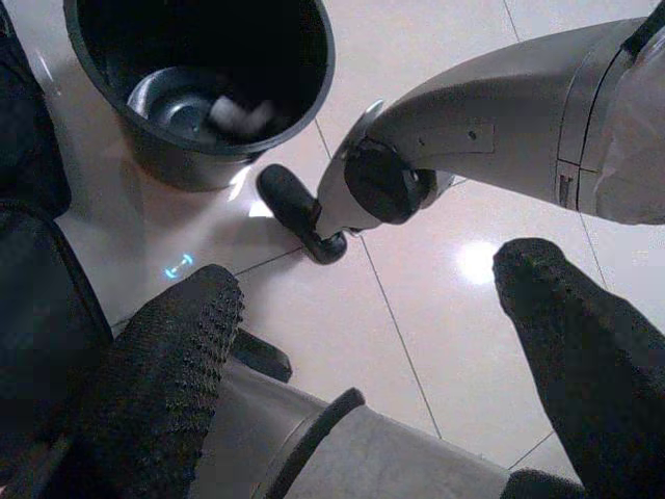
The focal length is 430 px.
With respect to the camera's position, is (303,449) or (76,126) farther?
(76,126)

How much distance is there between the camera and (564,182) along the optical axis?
0.714 feet

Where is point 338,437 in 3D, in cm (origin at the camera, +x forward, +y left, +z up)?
(15.8, 0.0, -7.1)

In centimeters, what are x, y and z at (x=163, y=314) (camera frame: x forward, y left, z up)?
(7.6, 3.1, -1.2)

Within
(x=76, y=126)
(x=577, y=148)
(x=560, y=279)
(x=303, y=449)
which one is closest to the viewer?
(x=560, y=279)

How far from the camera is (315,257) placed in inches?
26.80

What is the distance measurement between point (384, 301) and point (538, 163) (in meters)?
0.52

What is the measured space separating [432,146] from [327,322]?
0.45 metres

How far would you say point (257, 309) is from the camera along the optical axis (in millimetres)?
648

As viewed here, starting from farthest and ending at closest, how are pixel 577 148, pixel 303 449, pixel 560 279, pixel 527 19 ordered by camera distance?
pixel 527 19, pixel 577 148, pixel 303 449, pixel 560 279

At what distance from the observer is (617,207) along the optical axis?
0.20 m

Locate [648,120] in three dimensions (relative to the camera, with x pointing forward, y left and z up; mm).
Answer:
(173, -128, 53)

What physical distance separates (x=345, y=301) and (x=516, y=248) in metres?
0.61

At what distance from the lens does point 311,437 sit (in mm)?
159

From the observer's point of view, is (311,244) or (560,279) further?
(311,244)

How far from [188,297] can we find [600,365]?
0.07 metres

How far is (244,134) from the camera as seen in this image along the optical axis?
0.61 meters

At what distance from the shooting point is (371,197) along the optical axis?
14.84 inches

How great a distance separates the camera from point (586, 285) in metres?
0.08

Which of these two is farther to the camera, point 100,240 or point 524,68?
point 100,240

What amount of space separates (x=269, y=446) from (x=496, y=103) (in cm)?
20.3

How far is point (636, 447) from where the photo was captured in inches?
2.44

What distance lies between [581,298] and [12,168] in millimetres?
523
